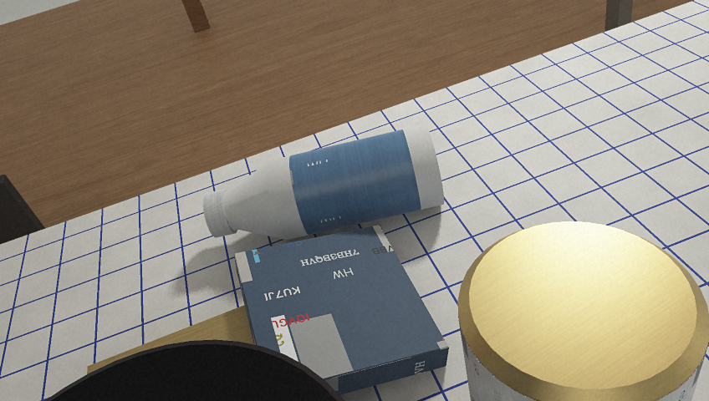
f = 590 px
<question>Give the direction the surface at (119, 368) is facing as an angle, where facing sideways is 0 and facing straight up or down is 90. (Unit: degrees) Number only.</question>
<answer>1</answer>
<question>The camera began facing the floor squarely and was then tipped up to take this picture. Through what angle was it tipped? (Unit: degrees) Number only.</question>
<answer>51</answer>
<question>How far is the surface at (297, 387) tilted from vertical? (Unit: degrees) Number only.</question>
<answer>1</answer>
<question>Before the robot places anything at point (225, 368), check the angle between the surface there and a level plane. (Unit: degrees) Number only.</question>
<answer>90</answer>
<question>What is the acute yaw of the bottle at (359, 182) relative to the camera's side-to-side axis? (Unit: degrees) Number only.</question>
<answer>6</answer>
